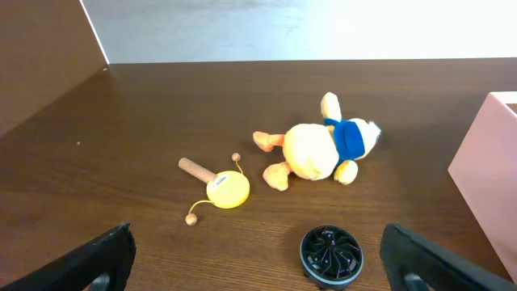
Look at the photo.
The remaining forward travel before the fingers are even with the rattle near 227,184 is 18.6 centimetres.
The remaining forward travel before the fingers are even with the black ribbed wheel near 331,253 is 8.6 centimetres.
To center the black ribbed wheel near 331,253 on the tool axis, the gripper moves 6.1 centimetres right and 10.4 centimetres down.
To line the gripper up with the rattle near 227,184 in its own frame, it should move 3.8 centimetres left and 10.4 centimetres down.
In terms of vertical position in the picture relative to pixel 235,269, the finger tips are further up.
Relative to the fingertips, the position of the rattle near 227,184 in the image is higher.
